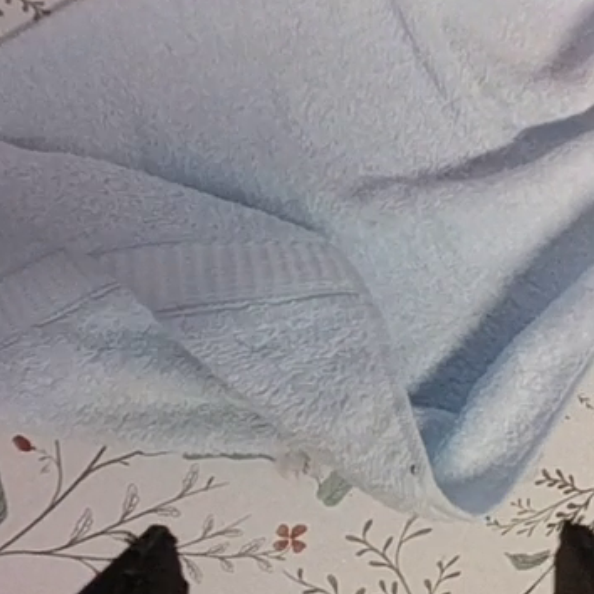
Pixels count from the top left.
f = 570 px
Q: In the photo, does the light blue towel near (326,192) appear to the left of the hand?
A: yes
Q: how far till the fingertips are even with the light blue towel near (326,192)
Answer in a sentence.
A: Ignoring sideways offset, the light blue towel near (326,192) is ahead of the fingertips along the approach axis by 156 millimetres.
